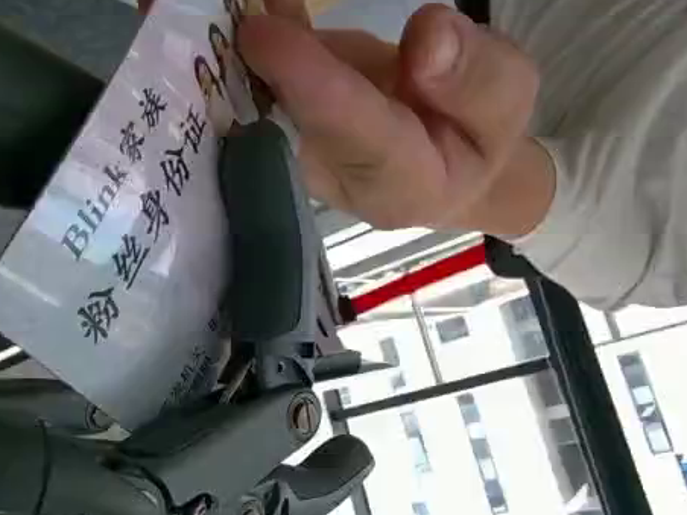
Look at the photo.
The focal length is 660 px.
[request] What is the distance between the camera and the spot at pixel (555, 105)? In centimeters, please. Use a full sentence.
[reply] Measured from the camera, the spot at pixel (555, 105) is 73.7 cm away.
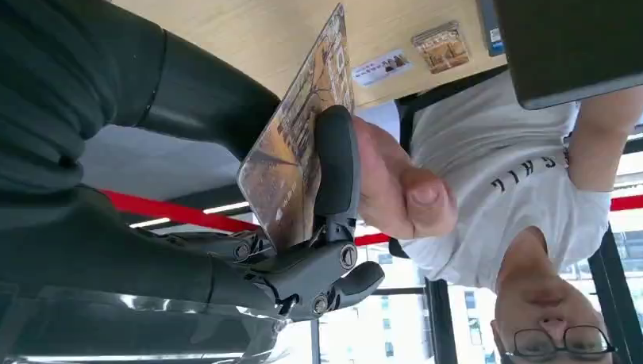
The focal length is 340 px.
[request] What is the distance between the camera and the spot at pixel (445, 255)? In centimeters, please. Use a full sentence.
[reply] Measured from the camera, the spot at pixel (445, 255) is 69.6 cm away.
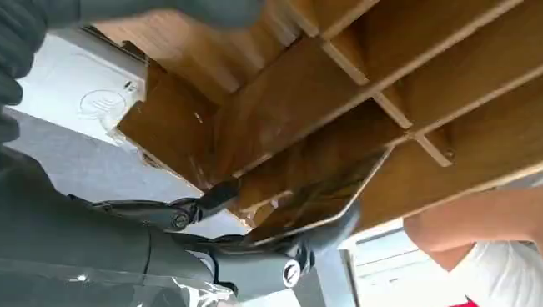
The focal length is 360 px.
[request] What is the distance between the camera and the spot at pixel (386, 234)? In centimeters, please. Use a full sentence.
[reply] Measured from the camera, the spot at pixel (386, 234) is 385.9 cm away.
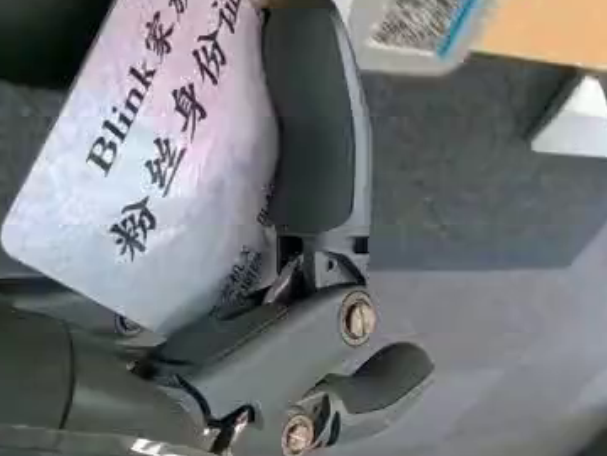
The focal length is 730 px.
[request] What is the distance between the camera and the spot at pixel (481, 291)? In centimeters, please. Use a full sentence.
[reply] Measured from the camera, the spot at pixel (481, 291) is 209.1 cm away.
